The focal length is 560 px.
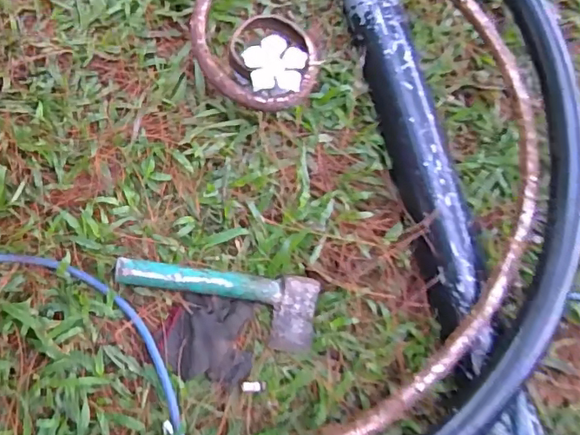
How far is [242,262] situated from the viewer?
74.5 cm

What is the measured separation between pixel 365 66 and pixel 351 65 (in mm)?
20

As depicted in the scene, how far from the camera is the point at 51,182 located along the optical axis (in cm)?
71.0

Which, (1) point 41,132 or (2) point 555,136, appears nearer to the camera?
(1) point 41,132

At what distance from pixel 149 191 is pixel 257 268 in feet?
0.58

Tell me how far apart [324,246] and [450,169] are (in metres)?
0.19

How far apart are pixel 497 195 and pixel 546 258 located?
11.9 centimetres

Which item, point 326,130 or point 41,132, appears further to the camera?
point 326,130

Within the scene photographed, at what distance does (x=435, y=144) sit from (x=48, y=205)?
0.51m

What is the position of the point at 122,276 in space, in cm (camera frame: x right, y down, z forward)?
(-21.0, 7.4, 68.8)

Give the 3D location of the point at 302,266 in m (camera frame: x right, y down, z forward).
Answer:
(0.012, 0.062, 0.759)

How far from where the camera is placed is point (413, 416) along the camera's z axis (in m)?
0.74

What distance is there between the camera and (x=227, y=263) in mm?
741

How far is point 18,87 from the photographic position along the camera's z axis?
2.369 ft

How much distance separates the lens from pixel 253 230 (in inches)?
29.26

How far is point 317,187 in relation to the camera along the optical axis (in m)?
0.79

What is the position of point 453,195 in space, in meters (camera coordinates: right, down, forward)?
(0.202, -0.031, 0.762)

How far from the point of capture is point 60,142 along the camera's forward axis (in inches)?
27.74

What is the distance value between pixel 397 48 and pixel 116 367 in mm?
559

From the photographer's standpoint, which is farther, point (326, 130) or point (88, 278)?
point (326, 130)

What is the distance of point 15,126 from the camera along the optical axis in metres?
0.70
